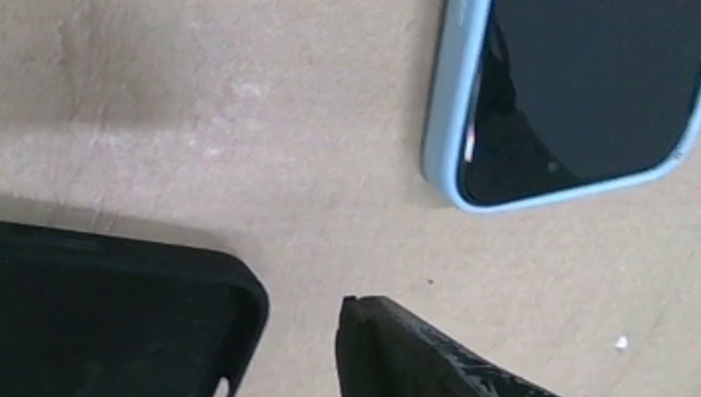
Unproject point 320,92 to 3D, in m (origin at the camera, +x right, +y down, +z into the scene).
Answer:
(-0.007, -0.024, 0.191)

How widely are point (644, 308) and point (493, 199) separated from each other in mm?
102

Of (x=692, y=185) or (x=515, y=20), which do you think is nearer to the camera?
(x=515, y=20)

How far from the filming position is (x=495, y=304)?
25.6 centimetres

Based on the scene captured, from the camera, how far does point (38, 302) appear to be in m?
0.175

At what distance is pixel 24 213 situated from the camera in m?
0.167

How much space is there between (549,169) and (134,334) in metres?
0.107

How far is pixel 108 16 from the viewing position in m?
0.158

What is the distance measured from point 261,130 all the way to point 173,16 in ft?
0.113

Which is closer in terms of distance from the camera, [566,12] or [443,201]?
[566,12]

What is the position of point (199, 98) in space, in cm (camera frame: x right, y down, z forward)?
(-3.2, -2.1, 17.6)

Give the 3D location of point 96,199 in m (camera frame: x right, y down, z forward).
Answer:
(-0.054, 0.000, 0.175)

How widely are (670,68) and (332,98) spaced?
0.086 metres

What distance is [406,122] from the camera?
208 millimetres

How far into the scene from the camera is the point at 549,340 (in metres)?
0.277

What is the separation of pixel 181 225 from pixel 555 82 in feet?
0.299

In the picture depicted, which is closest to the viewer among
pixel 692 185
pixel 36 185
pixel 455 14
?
pixel 36 185

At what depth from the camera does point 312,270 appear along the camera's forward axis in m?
0.215

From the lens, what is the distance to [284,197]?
200 millimetres

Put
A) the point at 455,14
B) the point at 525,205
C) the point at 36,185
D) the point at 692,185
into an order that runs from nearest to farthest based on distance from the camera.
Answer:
the point at 36,185, the point at 455,14, the point at 525,205, the point at 692,185

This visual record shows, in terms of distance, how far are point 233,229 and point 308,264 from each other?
25 millimetres

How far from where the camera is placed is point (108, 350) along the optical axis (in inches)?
7.49

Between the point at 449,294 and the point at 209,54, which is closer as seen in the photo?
the point at 209,54
